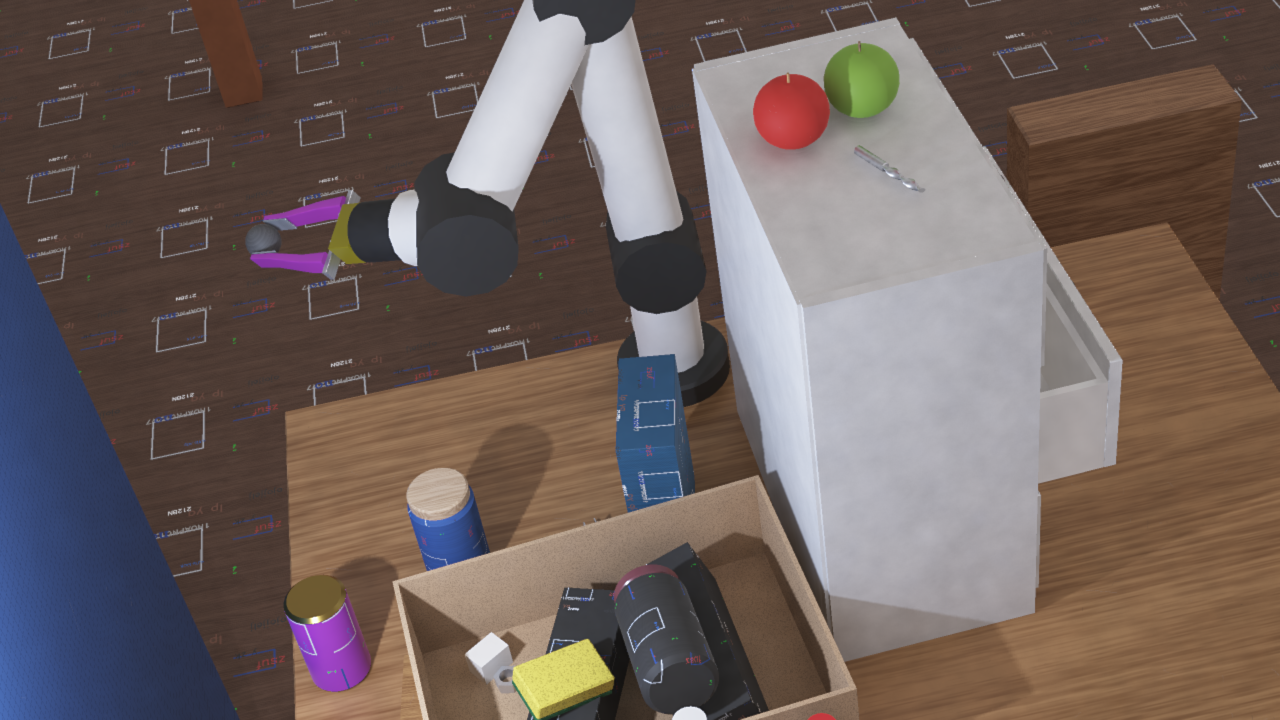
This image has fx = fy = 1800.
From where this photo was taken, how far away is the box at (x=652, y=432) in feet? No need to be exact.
approx. 6 feet
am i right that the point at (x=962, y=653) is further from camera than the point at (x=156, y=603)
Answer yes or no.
no
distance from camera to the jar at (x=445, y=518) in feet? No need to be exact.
approx. 6 feet
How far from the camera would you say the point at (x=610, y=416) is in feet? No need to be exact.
approx. 7 feet
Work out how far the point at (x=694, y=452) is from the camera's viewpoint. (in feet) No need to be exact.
approx. 7 feet
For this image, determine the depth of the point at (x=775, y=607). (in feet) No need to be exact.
approx. 6 feet
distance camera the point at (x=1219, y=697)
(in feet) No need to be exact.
approx. 6 feet
